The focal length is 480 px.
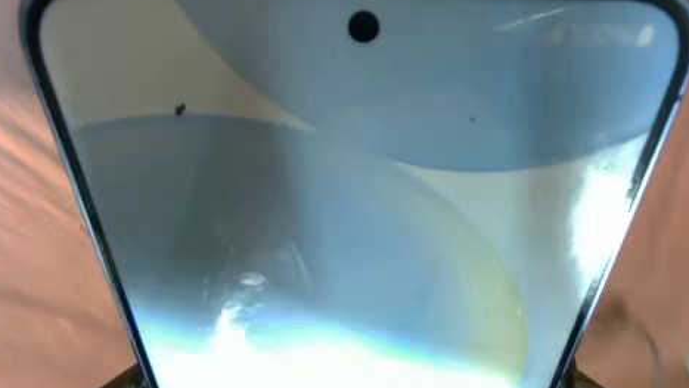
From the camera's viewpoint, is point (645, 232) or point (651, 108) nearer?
point (651, 108)

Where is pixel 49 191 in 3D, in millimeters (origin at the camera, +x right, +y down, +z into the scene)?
(-92, -1, 153)

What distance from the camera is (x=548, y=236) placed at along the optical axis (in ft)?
0.228

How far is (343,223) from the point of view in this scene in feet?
0.227

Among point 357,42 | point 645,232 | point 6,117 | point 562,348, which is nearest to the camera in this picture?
point 357,42

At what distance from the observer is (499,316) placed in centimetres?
7.6

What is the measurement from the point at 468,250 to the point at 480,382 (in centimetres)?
2.9

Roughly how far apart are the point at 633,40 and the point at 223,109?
0.050m

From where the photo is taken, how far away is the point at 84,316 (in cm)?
21.1

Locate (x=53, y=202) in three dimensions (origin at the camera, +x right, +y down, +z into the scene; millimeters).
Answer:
(-93, 3, 157)

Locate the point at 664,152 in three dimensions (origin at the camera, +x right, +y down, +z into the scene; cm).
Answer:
(15.8, -2.0, 22.9)

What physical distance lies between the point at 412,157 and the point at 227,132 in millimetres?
24

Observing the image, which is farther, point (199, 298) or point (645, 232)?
point (645, 232)

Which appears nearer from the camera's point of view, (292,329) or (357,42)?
(357,42)

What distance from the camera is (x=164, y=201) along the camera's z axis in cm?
6.9

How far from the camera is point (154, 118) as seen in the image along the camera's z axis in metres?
0.063

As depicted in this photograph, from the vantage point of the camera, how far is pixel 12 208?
15.4 cm

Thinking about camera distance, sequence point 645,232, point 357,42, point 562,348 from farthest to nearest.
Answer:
1. point 645,232
2. point 562,348
3. point 357,42

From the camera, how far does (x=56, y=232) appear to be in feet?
0.548

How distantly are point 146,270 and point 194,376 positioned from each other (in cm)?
2.3

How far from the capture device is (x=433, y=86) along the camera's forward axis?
6.0 centimetres

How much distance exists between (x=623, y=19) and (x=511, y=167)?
0.021 meters
